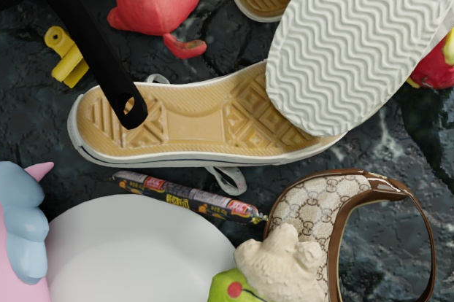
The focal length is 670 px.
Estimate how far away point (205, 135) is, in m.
0.514
